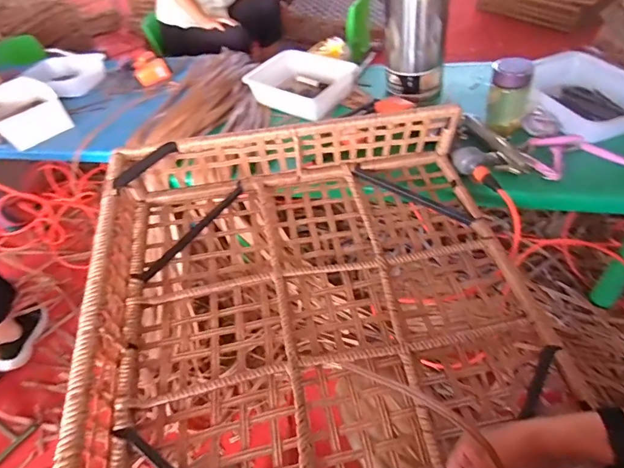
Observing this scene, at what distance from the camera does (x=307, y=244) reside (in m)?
0.708

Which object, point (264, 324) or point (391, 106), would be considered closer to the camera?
point (264, 324)

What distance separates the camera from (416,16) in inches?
37.73

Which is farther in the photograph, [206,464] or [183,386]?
[183,386]

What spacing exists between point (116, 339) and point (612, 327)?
1172 mm

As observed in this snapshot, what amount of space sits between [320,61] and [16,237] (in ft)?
4.689

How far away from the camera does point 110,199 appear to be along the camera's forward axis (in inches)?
23.73

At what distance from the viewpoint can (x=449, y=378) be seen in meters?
0.553

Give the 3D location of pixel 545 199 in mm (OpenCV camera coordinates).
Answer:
(456, -68, 759)

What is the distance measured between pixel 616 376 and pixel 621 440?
75.4 cm

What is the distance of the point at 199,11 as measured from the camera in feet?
5.500

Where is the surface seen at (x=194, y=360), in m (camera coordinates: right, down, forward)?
(-0.173, 0.187, 0.583)

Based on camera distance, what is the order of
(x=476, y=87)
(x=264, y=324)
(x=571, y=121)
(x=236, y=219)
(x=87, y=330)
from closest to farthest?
(x=87, y=330), (x=264, y=324), (x=236, y=219), (x=571, y=121), (x=476, y=87)

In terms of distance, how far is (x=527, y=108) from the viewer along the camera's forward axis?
90.0 cm

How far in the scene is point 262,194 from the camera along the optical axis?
0.783m

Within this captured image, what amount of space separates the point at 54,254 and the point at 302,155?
1171mm

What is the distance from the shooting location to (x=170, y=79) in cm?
134.2

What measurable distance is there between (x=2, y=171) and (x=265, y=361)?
166.1 centimetres

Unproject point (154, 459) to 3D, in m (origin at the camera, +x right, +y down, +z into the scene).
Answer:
(-0.197, 0.281, 0.493)

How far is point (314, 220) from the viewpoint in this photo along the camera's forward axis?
2.452ft

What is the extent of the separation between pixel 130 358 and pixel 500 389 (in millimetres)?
529

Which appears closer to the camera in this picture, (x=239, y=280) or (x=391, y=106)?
(x=239, y=280)

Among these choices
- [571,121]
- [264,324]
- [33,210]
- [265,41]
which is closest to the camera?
[264,324]
